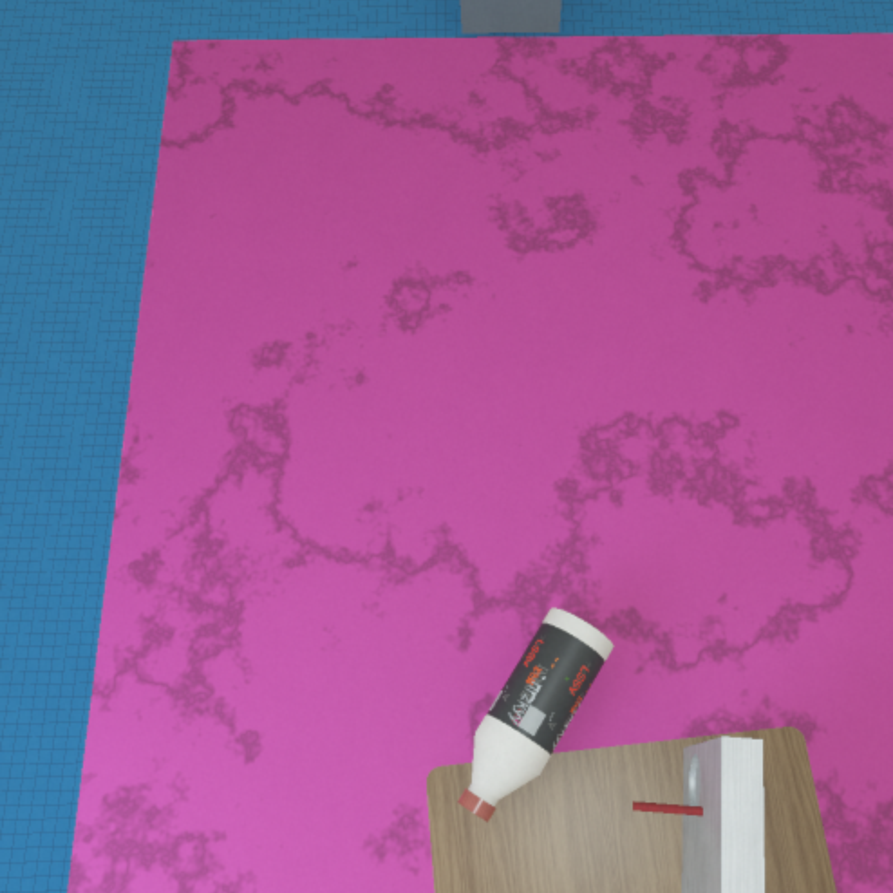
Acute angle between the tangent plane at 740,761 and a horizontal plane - 0 deg
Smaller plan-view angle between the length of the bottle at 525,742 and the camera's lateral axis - 57 deg
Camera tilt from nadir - 21 deg
